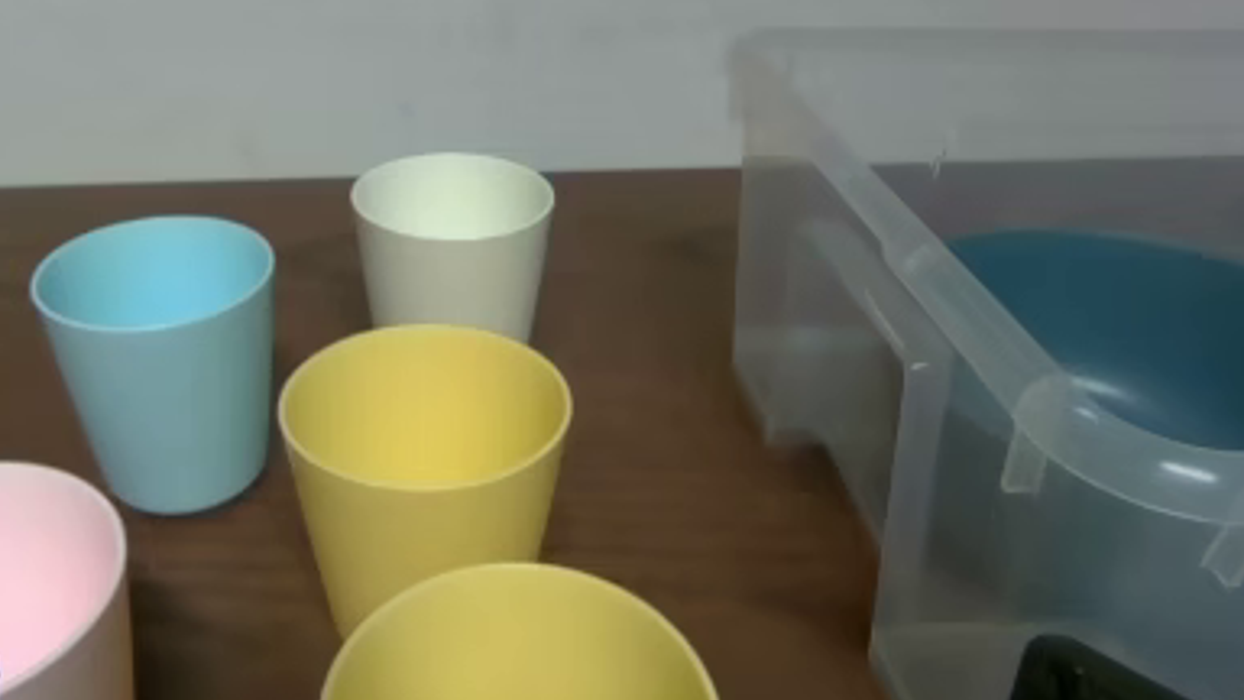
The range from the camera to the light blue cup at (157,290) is 0.364 meters.
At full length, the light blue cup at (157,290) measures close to 0.099 meters.
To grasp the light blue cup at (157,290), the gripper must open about 0.066 meters.
